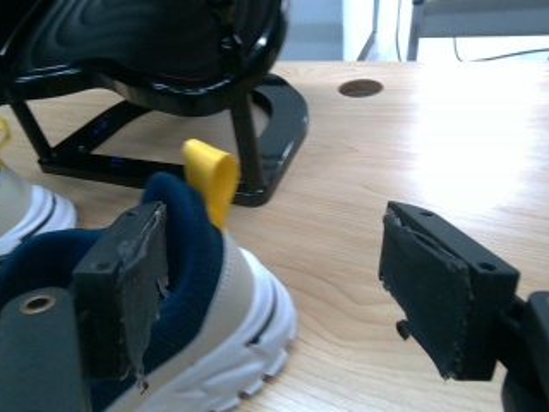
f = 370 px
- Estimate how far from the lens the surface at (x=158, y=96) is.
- 245 millimetres
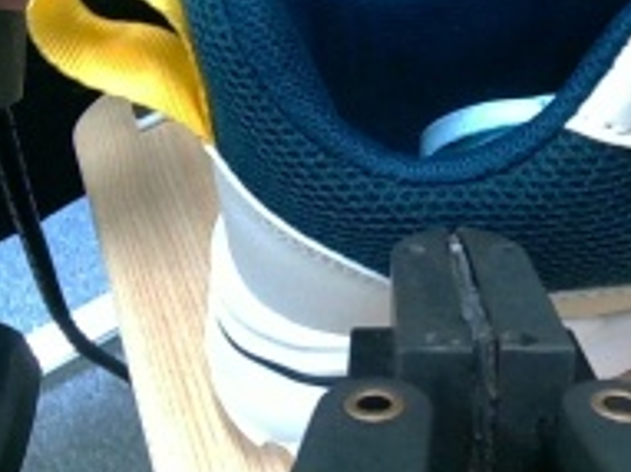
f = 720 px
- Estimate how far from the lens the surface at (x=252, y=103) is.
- 117 millimetres
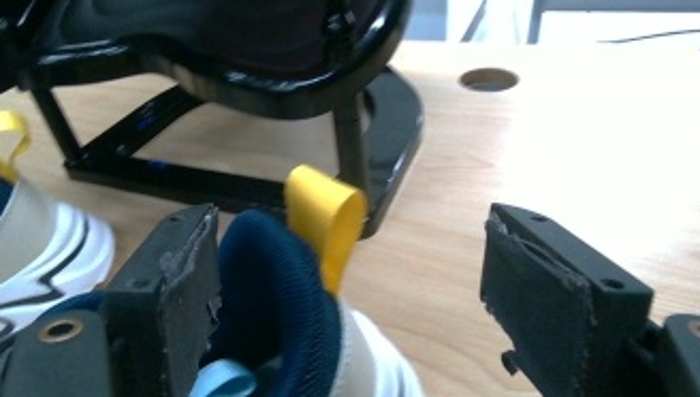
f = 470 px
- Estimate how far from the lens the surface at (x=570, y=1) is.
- 1553 millimetres
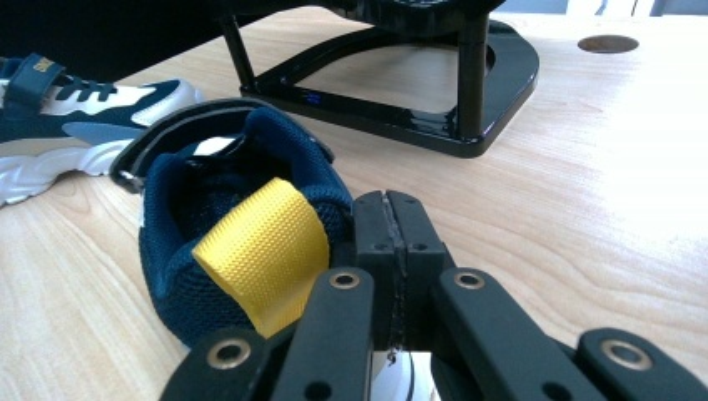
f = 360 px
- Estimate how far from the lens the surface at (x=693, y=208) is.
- 190 millimetres
